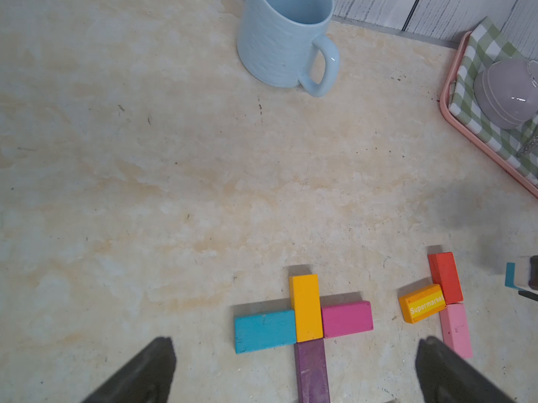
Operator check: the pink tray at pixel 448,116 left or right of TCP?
right
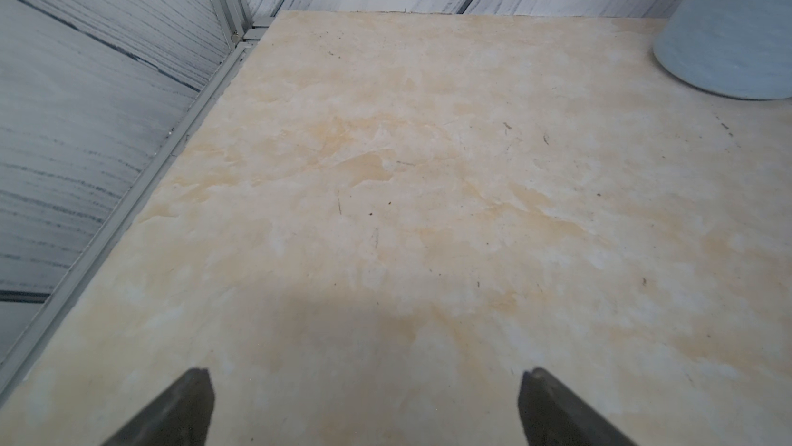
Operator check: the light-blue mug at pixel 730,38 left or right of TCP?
right
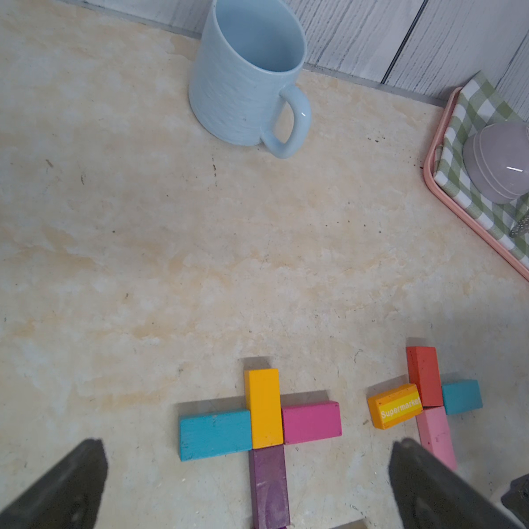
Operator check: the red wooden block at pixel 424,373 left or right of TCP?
right
